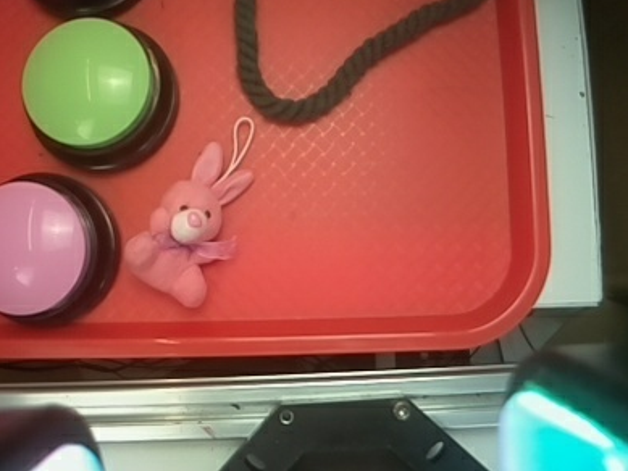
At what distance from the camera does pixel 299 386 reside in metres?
0.304

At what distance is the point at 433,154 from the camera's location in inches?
13.15

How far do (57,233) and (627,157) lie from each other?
0.361 metres

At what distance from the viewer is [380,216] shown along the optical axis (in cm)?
32.9

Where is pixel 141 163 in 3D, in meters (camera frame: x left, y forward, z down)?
(0.108, 0.330, -0.045)

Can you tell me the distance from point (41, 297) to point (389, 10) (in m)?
0.274

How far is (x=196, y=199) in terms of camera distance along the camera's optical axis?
1.009 ft

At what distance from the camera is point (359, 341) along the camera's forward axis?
0.308 meters

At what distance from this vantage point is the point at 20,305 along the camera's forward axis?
28.2 cm

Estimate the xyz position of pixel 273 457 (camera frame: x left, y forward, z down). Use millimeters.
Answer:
(21, 275, 116)

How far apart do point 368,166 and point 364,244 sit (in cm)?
4.8

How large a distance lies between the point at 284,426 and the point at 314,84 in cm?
20.7

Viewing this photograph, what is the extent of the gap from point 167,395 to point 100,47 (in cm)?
20.5

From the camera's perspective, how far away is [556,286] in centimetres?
32.2

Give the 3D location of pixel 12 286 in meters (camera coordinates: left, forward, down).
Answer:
(0.165, 0.282, 0.027)

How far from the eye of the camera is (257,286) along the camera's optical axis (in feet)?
1.057

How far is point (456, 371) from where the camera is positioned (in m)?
0.312

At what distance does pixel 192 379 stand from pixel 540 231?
0.726 feet
